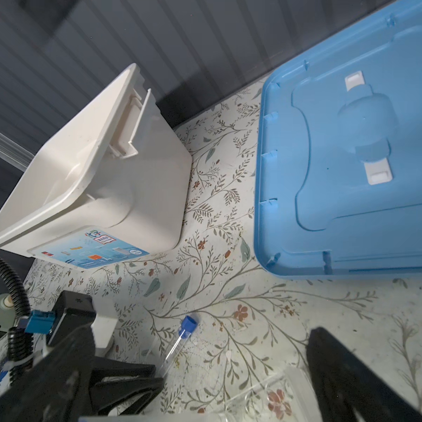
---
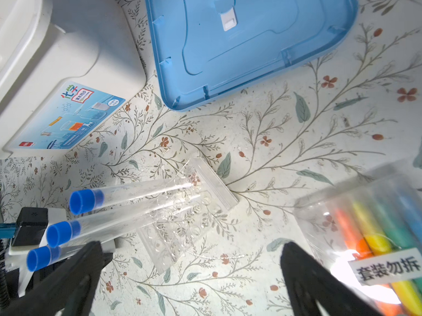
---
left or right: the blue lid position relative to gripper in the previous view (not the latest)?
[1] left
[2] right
[2]
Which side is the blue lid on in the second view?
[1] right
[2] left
[2]
